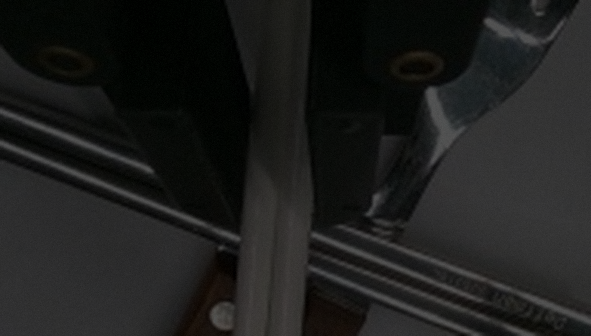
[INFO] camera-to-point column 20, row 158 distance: 12 centimeters
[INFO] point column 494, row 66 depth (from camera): 12 centimeters
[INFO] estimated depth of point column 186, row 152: 8 centimeters
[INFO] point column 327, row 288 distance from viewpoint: 13 centimeters
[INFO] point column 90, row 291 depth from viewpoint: 14 centimeters
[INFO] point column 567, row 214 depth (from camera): 13 centimeters
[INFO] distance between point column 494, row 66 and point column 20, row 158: 9 centimeters
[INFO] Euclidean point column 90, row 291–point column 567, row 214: 10 centimeters
